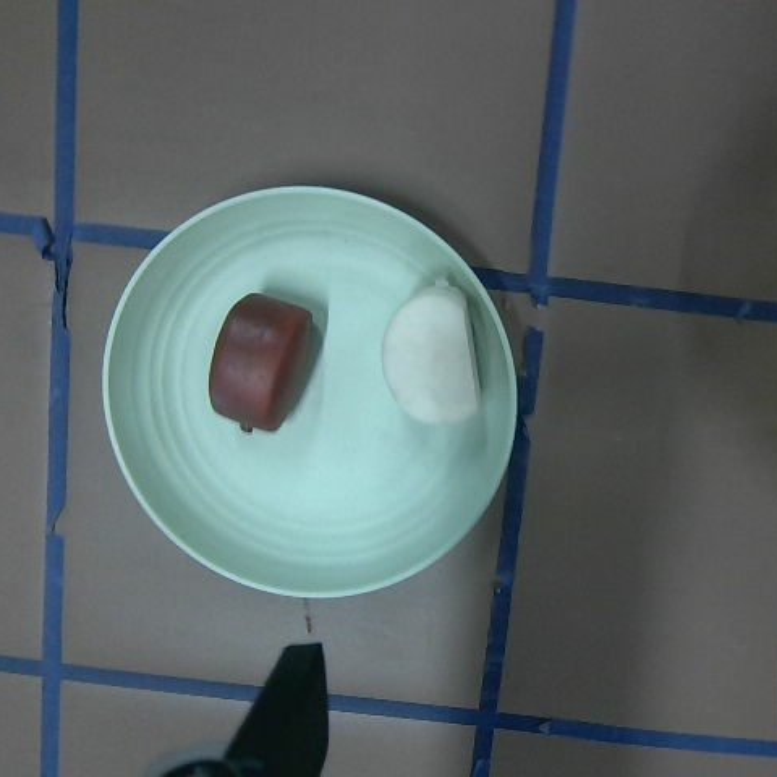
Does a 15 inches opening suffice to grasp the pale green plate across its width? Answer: Yes.
